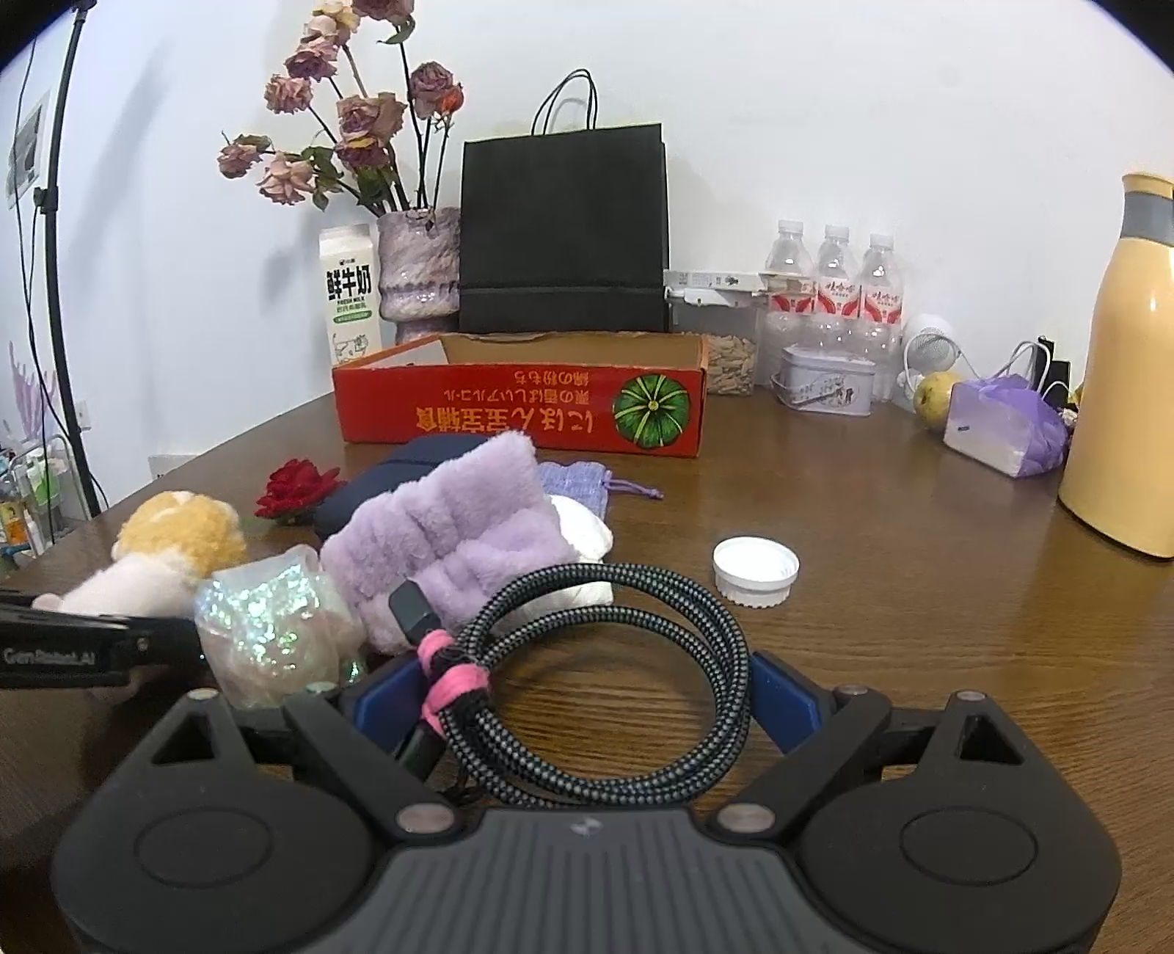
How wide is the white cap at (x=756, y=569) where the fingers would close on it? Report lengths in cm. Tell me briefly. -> I'd say 4.2 centimetres.
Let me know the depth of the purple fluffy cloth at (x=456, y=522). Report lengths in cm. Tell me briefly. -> I'd say 18.4 centimetres.
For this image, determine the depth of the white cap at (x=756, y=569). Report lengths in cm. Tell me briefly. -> About 25.1 centimetres.
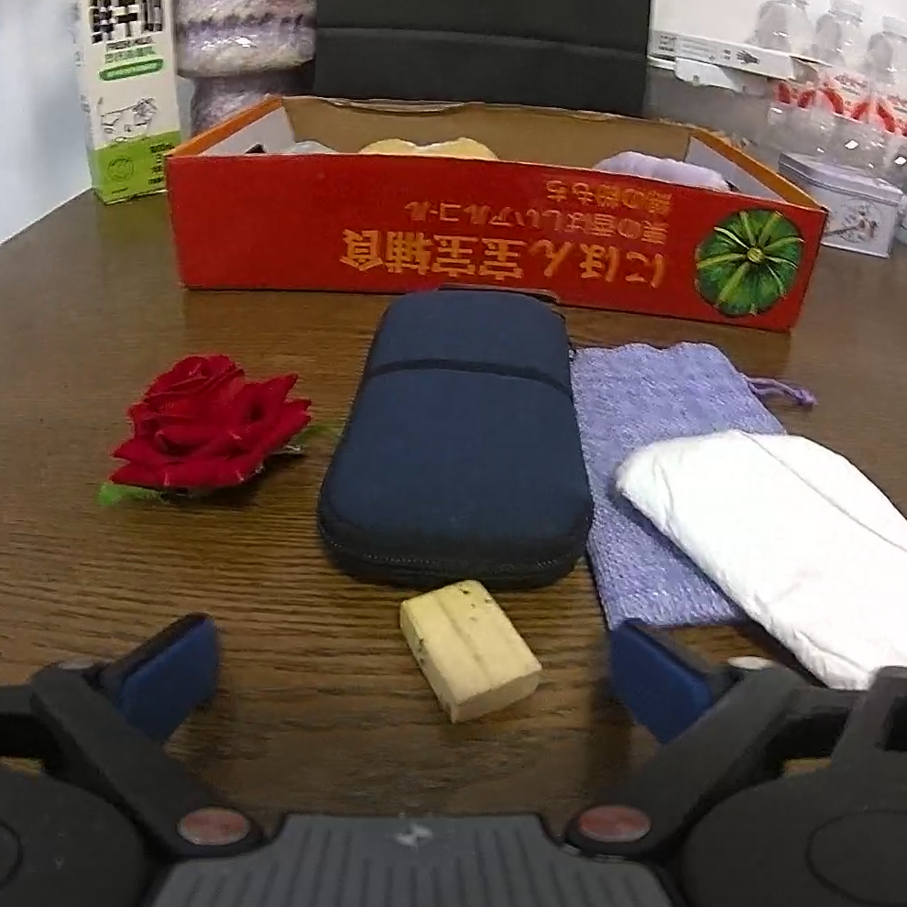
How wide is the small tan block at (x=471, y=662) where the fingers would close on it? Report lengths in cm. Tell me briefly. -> I'd say 2.4 centimetres.
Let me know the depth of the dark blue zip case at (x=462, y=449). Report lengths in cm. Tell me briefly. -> I'd say 18.8 centimetres.
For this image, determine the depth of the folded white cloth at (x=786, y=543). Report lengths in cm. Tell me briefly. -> About 17.4 centimetres.
